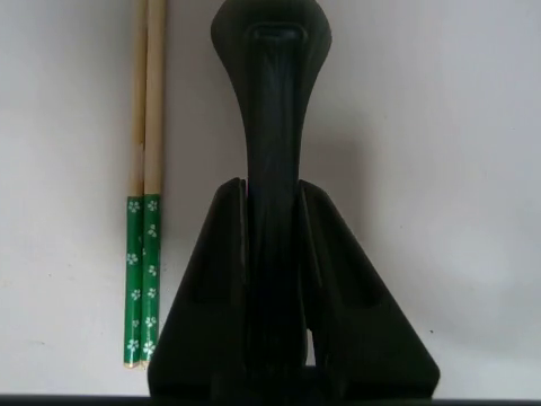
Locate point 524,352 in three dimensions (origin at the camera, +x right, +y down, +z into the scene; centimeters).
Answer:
(11.4, 6.7, 17.3)

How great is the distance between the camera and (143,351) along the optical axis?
164mm

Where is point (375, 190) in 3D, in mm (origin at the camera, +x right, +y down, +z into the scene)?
(46, -6, 167)

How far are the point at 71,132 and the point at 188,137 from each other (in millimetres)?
55

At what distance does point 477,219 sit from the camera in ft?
0.554

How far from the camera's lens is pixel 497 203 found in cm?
16.9

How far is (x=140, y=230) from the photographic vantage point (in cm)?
16.5

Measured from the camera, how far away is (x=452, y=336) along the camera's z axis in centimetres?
17.2

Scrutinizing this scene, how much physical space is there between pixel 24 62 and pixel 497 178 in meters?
0.219

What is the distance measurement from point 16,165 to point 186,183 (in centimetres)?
8.1

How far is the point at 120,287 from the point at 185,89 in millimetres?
97

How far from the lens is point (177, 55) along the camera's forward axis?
6.41 inches

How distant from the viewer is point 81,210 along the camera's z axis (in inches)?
6.53

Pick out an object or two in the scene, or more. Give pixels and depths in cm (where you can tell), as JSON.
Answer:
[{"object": "spoon", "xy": [271, 68]}, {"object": "chopsticks", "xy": [145, 169], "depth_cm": 16.2}]

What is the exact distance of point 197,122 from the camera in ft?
0.541
